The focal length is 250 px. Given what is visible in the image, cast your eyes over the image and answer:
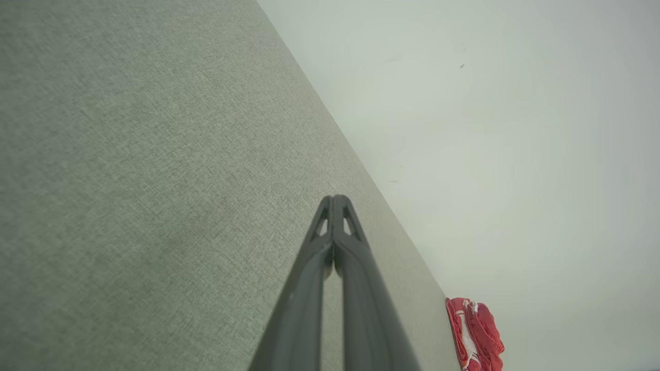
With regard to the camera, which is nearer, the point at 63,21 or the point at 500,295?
the point at 63,21

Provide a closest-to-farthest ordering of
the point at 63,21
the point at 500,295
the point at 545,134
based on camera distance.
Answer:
1. the point at 63,21
2. the point at 545,134
3. the point at 500,295

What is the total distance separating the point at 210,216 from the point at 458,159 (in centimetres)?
60.4

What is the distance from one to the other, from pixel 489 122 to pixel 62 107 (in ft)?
2.236

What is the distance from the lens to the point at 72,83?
138 millimetres

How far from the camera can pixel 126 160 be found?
0.148 meters

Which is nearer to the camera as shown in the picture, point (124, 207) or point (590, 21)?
point (124, 207)

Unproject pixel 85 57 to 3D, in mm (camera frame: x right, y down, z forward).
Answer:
(-157, -89, 150)

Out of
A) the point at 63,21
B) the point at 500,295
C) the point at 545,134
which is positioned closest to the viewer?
the point at 63,21

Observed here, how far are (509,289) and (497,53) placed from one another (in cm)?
70.8

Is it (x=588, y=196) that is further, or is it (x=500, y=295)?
(x=500, y=295)

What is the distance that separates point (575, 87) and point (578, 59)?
0.181 feet

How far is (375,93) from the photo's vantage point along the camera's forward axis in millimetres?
570

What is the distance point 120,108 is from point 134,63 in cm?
4.8

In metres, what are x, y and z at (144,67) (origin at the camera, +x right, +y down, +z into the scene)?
(-0.142, -0.098, 0.184)

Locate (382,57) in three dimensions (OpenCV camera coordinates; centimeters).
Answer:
(11.0, -29.8, 53.3)

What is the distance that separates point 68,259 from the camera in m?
0.113

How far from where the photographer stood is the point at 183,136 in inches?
7.36

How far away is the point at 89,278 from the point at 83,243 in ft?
0.058

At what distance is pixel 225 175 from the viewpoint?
205 millimetres

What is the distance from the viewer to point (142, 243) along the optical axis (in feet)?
0.458

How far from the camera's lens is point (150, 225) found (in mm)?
146

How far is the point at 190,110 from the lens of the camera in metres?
0.203
